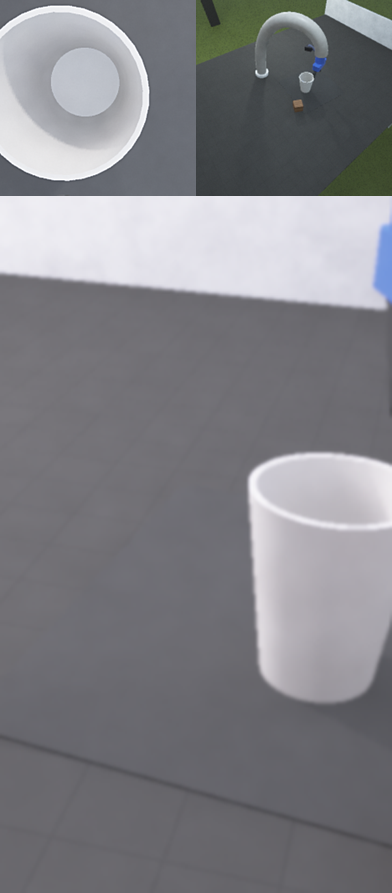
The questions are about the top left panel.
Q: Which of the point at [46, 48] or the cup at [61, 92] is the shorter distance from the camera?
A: the point at [46, 48]
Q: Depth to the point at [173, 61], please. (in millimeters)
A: 276 mm
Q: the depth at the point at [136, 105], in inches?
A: 7.4 in
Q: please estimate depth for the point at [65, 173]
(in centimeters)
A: 17.8 cm
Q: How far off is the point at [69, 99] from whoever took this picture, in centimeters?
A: 28.2 cm
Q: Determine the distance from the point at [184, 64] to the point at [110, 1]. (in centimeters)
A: 7.9 cm
